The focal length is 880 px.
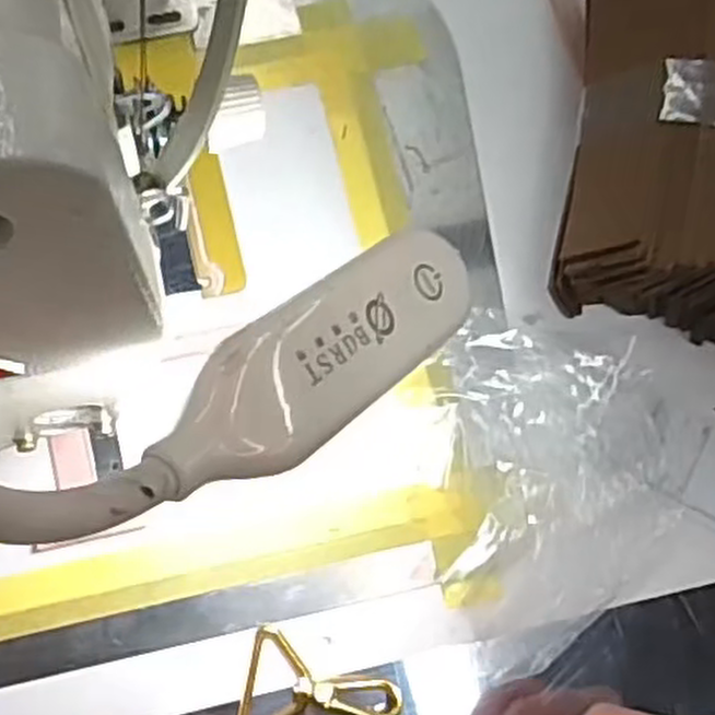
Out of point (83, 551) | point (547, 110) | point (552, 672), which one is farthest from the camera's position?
point (547, 110)

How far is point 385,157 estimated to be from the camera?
39.8 cm

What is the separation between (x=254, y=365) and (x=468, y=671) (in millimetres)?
257

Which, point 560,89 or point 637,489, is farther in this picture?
point 560,89

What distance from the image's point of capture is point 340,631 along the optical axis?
345mm

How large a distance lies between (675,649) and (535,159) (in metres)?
0.221

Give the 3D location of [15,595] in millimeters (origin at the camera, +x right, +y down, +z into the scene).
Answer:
(-135, 94, 328)

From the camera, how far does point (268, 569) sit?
1.135 feet

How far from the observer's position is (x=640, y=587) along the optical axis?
1.188 feet

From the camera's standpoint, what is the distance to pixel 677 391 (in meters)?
0.388

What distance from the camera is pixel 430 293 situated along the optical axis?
215 mm

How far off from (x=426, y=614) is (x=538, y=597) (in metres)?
0.045

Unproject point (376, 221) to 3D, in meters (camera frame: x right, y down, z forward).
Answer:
(0.007, -0.057, 0.386)

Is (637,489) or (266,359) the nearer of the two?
(266,359)

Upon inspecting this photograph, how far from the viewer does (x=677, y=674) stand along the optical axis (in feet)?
1.194

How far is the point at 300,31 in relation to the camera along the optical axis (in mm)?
410

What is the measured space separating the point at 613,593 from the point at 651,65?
211mm

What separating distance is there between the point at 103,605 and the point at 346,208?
196 millimetres

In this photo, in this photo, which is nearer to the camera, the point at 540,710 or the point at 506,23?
the point at 540,710

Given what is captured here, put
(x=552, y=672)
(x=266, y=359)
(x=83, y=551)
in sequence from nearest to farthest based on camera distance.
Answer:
(x=266, y=359) < (x=83, y=551) < (x=552, y=672)

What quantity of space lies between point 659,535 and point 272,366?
9.71 inches

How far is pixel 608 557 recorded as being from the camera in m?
0.358

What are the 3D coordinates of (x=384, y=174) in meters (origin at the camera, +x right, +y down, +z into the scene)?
(0.010, -0.079, 0.396)
